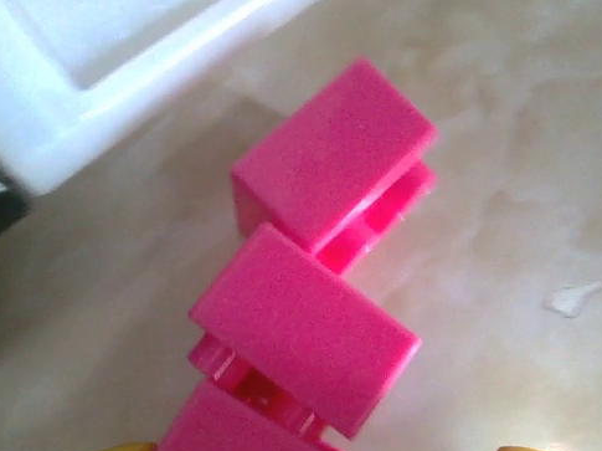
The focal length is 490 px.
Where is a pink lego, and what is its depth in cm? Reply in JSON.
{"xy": [338, 170], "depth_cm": 8.0}
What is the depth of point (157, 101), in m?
0.080
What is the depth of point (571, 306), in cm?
11.5
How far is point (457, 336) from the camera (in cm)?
11.0
